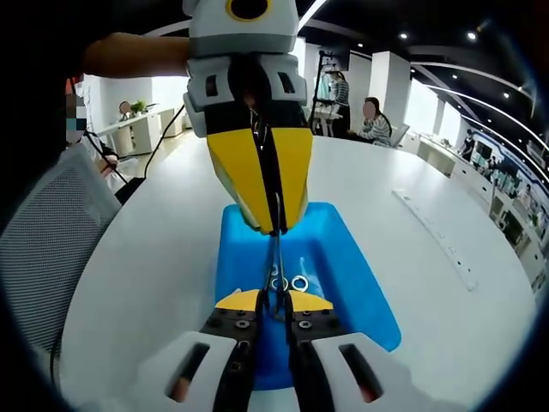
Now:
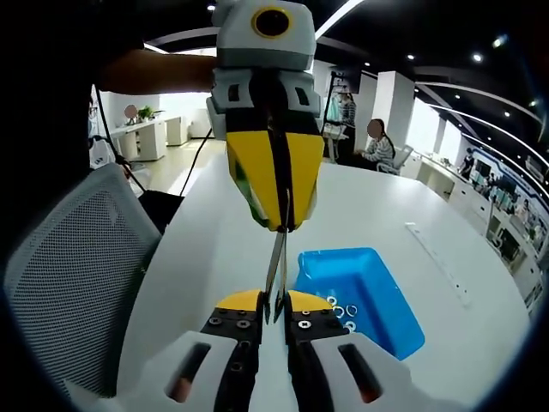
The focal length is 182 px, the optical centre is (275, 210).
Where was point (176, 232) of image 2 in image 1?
[134, 202]
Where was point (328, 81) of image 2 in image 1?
[317, 61]
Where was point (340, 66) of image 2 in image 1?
[328, 46]
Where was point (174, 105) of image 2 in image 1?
[166, 97]
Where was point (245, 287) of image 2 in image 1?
[179, 249]
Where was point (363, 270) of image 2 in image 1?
[322, 234]
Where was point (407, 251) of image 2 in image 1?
[393, 217]
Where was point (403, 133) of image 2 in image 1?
[401, 113]
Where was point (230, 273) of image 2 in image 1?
[168, 235]
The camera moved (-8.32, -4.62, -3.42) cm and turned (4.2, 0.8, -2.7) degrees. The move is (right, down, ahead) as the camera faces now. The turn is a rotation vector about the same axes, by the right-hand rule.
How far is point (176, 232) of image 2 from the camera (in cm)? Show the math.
Same point in image 1: (134, 202)
Lens distortion: too large to triangulate
Depth ≈ 29.2 cm
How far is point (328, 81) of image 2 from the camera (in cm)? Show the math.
Same point in image 1: (317, 61)
Lens distortion: too large to triangulate
Depth ≈ 157.6 cm
